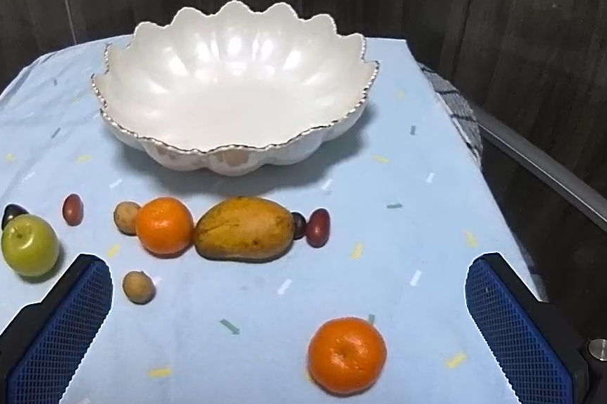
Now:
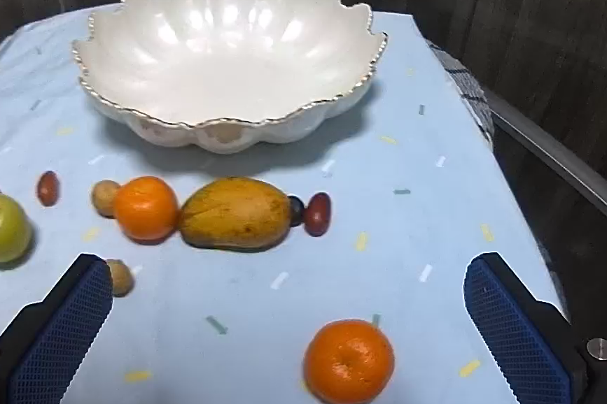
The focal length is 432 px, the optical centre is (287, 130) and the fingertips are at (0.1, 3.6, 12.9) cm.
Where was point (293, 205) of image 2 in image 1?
[296, 220]
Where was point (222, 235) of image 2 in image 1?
[233, 247]
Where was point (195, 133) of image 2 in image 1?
[207, 158]
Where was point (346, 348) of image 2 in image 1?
[343, 341]
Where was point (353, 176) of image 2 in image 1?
[350, 193]
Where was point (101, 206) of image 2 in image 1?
[123, 225]
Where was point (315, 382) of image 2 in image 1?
[317, 372]
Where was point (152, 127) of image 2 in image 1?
[168, 153]
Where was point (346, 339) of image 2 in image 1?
[342, 333]
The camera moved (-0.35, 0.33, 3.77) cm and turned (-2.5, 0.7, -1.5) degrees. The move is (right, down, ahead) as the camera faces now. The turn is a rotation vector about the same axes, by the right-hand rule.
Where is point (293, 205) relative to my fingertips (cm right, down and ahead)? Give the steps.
Same point in image 1: (296, 220)
Lens distortion: small
With the camera's turn undone = (296, 220) rotated by (2.5, -0.7, 1.5) degrees = (289, 201)
Parallax in x = 289 - 293 = -4 px, too small to triangulate
Estimated depth ≈ 30.2 cm
Right of the camera ≈ 0.4 cm
Down from the camera ≈ 5.4 cm
Offset = (right, down, depth) - fingertips = (0.4, 5.4, 30.2) - (0.1, 3.6, 12.9) = (0.3, 1.8, 17.3) cm
Would closing now pinch that exact spot? no
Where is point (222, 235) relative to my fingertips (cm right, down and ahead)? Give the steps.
Same point in image 1: (233, 247)
Lens distortion: small
With the camera's turn undone = (233, 247) rotated by (2.5, -0.7, 1.5) degrees = (225, 226)
Parallax in y = 226 - 235 = -9 px, too small to triangulate
Estimated depth ≈ 27.1 cm
Right of the camera ≈ -4.2 cm
Down from the camera ≈ 6.8 cm
Offset = (right, down, depth) - fingertips = (-4.2, 6.8, 27.1) - (0.1, 3.6, 12.9) = (-4.3, 3.2, 14.2) cm
Would closing now pinch that exact spot? no
